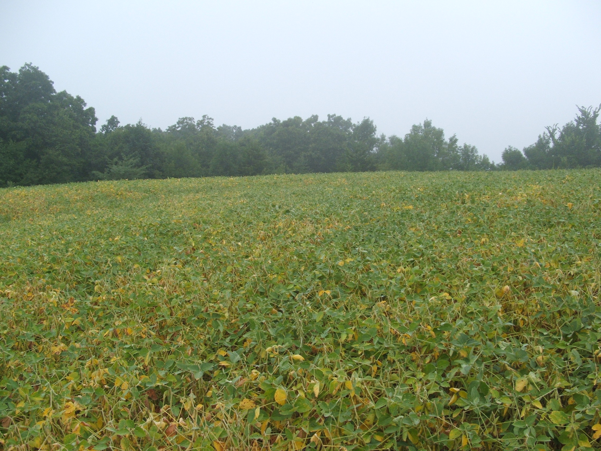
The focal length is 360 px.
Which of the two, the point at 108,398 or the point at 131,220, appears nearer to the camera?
the point at 108,398

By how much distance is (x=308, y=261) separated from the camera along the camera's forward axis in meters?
3.92

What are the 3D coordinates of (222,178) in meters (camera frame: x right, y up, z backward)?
(-4.08, 2.48, -19.09)

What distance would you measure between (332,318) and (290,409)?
3.03ft

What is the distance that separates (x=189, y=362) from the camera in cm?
241

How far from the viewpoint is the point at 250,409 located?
74.4 inches

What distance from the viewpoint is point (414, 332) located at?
234 centimetres

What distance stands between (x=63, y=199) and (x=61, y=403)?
12.7m

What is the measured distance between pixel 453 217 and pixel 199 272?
142 inches

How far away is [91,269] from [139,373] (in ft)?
8.43

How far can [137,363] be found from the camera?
8.08 ft

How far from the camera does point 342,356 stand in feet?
7.57

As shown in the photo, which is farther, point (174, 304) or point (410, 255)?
point (410, 255)

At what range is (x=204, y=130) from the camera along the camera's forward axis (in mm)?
55906

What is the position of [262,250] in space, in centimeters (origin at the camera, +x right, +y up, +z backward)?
(-47, -31, -443)

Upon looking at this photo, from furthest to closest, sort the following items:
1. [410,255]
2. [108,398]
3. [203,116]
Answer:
[203,116] → [410,255] → [108,398]

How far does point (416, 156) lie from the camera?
150ft

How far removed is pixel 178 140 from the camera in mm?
47781

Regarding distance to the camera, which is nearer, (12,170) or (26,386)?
(26,386)

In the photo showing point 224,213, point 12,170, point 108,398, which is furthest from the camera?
point 12,170

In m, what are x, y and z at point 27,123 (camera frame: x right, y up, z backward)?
(-21.25, 7.93, -28.34)

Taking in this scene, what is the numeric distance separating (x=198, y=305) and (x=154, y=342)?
0.51m

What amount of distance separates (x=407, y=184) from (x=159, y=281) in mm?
7848
